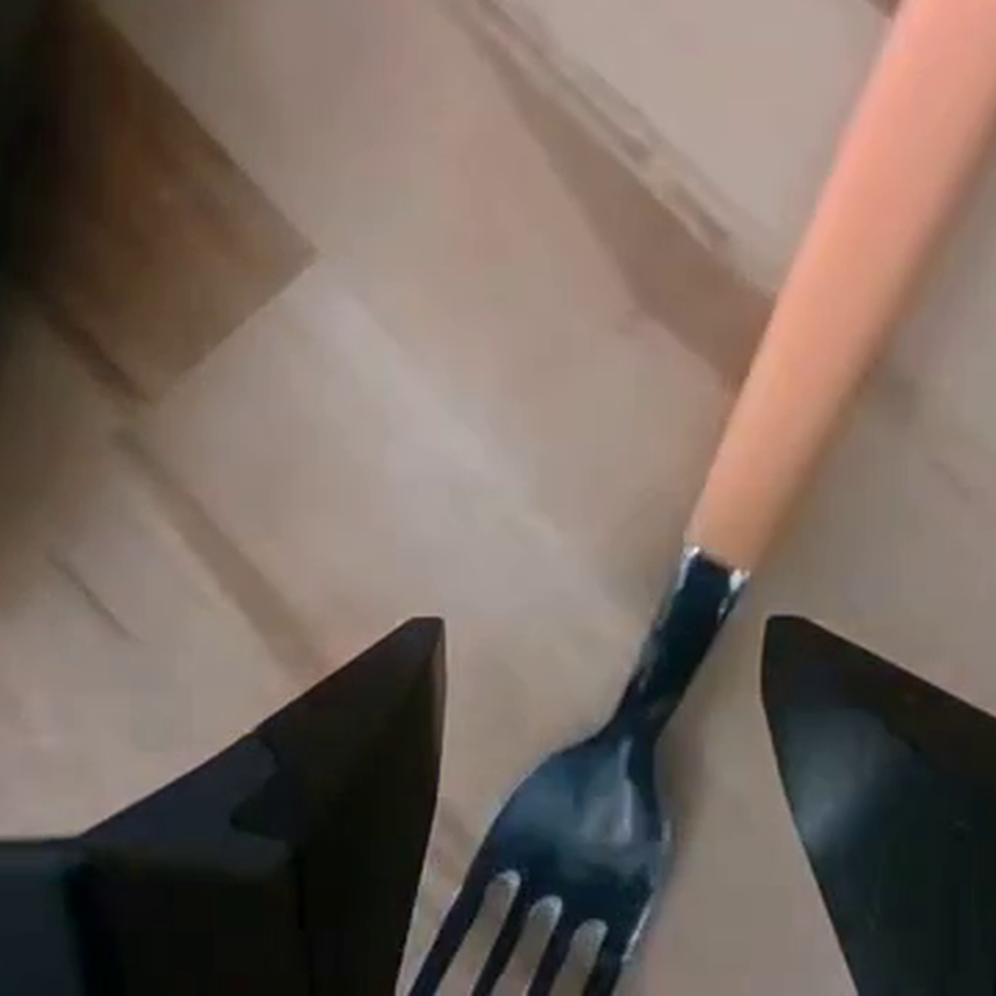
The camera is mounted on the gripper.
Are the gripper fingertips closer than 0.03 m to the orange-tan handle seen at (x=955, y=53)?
no
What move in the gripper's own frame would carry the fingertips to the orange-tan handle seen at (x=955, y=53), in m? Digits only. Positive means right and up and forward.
(0.036, 0.069, 0.013)
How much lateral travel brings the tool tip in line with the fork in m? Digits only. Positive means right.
-0.005
